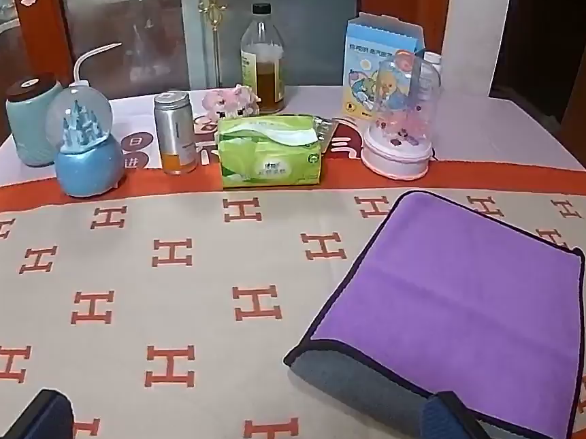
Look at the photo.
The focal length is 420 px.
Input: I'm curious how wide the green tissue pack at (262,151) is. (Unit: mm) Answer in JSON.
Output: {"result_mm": 133}
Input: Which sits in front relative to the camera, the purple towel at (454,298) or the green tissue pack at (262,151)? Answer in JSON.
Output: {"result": "purple towel"}
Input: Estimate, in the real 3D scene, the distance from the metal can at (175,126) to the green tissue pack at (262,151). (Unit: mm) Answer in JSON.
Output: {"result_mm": 125}
